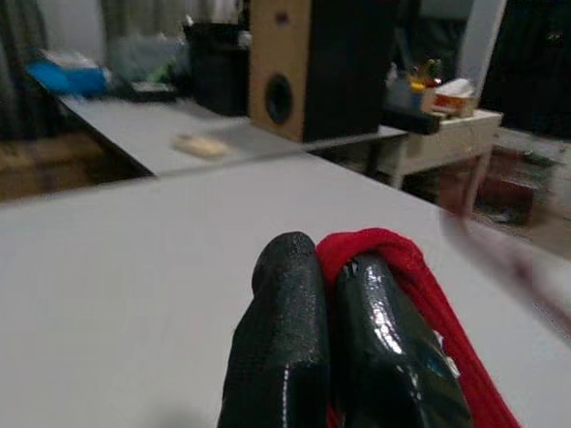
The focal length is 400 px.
* **the dark speaker box at pixel (309,56) camera range:** 80.6 centimetres
* **the spot at (131,126) camera depth:** 90.7 centimetres
* **3D dist the spot at (7,180) to the spot at (250,43):** 70.1 centimetres
